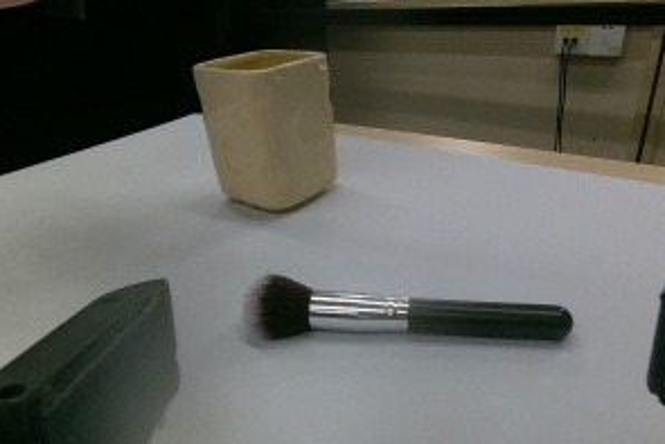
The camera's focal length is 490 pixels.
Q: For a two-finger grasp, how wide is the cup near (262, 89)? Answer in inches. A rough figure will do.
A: 4 inches
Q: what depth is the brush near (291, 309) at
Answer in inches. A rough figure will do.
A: 10 inches
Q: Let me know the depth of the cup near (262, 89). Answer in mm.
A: 334 millimeters
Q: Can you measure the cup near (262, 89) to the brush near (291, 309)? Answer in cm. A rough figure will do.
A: 17 centimeters
